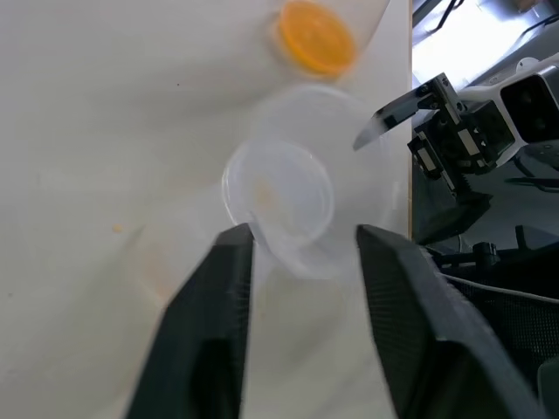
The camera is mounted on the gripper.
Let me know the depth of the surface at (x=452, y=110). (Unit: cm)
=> Close to 24.5 centimeters.
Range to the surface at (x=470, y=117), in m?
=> Around 0.245 meters.
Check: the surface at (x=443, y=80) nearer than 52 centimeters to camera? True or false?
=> True.
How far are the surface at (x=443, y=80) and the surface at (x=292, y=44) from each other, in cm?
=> About 16.5 centimeters.
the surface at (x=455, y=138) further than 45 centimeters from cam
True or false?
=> False.
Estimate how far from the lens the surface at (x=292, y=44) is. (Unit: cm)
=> It's about 34.4 centimeters away.
